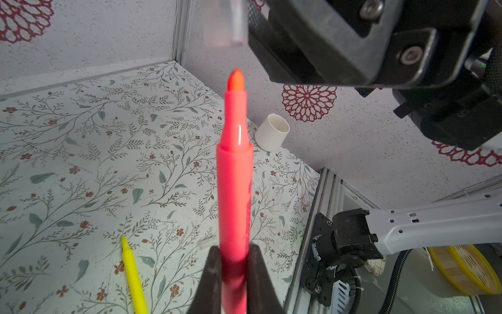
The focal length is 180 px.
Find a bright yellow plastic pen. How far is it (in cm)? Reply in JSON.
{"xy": [131, 270], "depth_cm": 28.1}
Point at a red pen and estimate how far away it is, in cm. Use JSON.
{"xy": [234, 148], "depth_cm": 6.6}
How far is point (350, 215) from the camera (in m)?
0.360
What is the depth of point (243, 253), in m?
0.081
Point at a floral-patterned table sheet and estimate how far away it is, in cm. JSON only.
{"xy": [108, 144], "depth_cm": 40.4}
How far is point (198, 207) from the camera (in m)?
0.394
